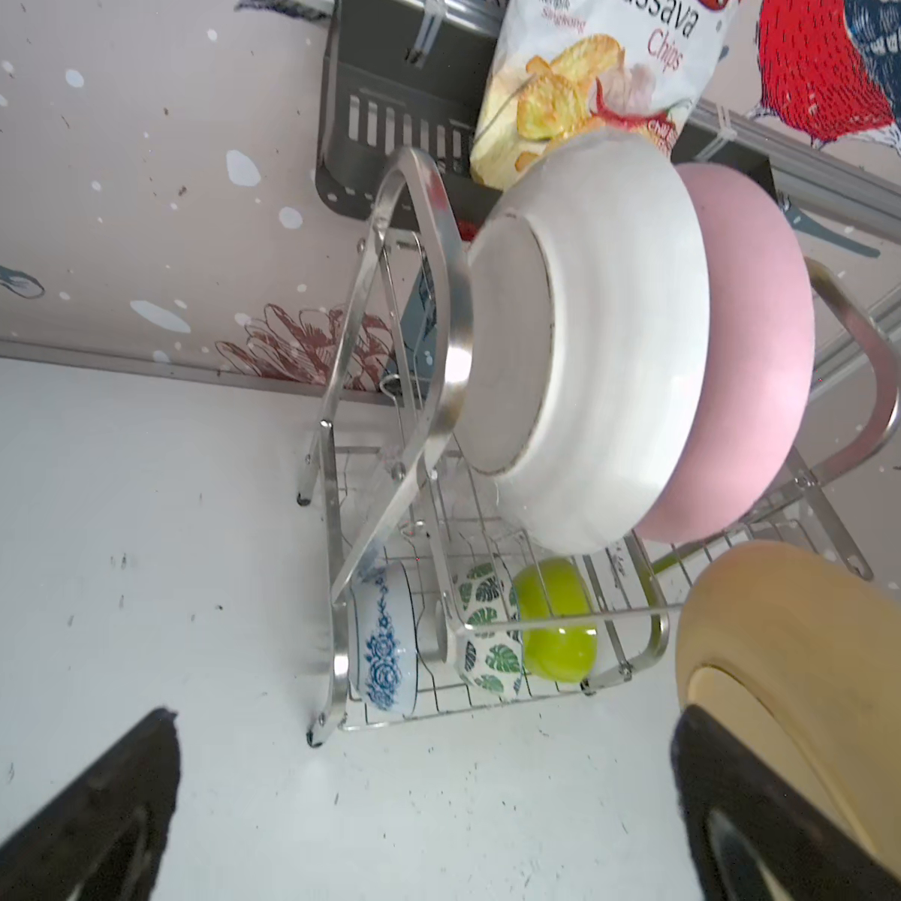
Q1. Dragging the pink plate at <758, 351> to the left in the image: toward the centre or away from the centre?
A1. toward the centre

Q2. To back away from the deep white plate at <586, 351>, should the gripper move toward the left or right side of the image?
A2. left

Q3. If I poke the deep white plate at <586, 351> on its left side, will it slide toward the centre of the photo?
A3. no

